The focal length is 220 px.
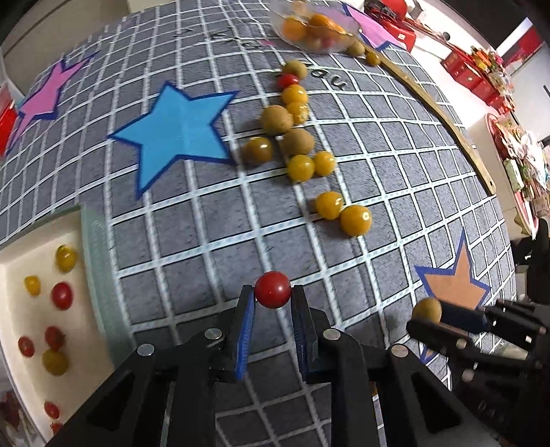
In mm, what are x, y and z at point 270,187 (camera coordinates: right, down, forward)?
(-3, -27, 168)

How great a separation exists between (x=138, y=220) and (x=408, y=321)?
0.212 metres

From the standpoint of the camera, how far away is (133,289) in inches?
5.29

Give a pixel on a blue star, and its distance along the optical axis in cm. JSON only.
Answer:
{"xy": [177, 132], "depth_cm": 16.9}

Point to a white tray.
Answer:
(8, 276)

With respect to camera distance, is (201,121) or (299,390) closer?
(299,390)

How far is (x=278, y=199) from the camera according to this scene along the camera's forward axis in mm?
166

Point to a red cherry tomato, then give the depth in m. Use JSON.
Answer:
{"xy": [272, 289], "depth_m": 0.110}

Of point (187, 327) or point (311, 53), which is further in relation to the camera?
point (311, 53)

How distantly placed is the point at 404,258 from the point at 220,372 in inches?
6.75

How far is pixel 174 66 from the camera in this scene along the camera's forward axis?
0.189m

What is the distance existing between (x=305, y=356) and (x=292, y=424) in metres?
0.123

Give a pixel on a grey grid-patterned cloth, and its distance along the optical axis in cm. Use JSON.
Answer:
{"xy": [206, 219], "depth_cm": 15.5}

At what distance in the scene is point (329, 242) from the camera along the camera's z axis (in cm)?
16.3

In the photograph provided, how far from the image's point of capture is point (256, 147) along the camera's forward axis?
15.5cm

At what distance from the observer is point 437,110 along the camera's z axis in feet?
0.742

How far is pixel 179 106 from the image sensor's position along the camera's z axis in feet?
0.578

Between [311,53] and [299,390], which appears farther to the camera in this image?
[311,53]

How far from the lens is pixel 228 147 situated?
17.1 cm

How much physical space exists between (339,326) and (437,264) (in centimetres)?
12.1

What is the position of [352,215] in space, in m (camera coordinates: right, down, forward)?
(0.056, -0.006, 0.153)
